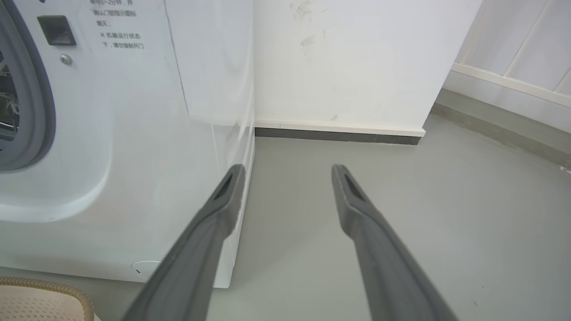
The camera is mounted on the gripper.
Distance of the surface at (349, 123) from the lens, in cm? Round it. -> 86 cm
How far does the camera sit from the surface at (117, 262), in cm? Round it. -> 37 cm
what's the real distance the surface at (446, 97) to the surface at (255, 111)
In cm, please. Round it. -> 108 cm
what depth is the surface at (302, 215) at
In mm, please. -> 620 mm
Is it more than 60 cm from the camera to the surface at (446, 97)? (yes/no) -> yes
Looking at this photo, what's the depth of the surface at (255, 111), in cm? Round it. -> 85 cm
